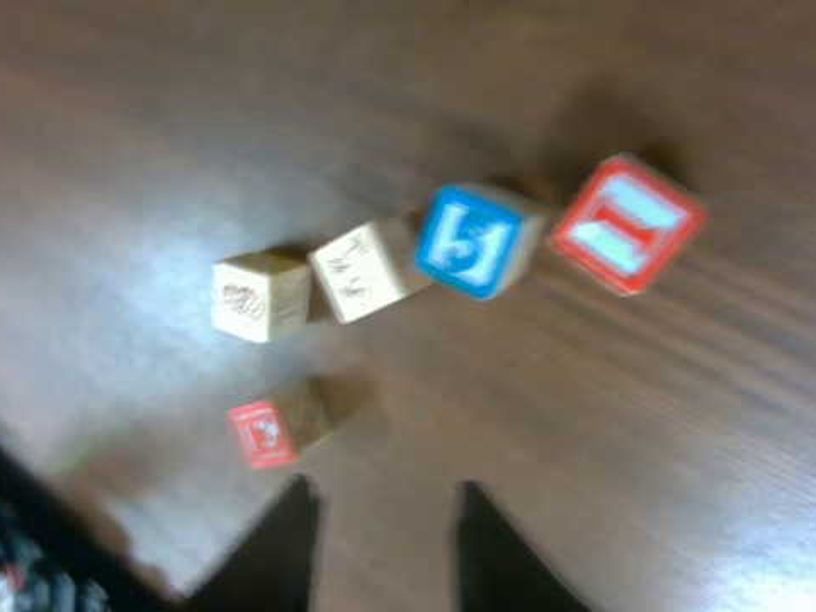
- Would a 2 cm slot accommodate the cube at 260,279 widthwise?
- No.
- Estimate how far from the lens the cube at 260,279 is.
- 22.9 cm.
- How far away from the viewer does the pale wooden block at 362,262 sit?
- 20.2 cm.
